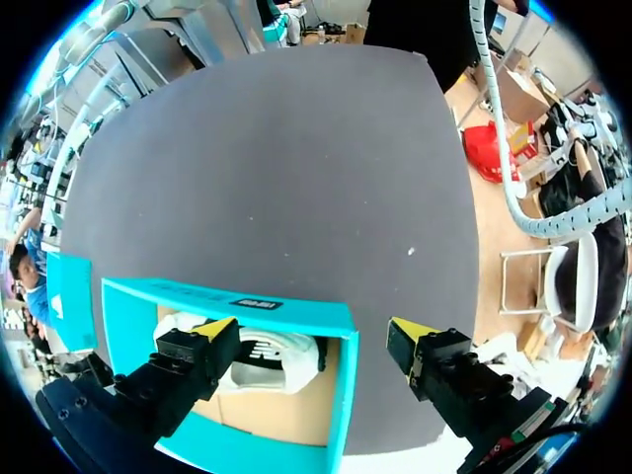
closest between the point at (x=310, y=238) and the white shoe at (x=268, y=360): The white shoe at (x=268, y=360)
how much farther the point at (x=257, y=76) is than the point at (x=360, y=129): 5.2 cm
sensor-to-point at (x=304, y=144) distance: 33.7 cm
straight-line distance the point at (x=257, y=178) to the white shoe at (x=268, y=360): 28.6 cm
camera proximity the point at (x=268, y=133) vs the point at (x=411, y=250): The point at (x=411, y=250)
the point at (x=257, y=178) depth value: 33.6 cm
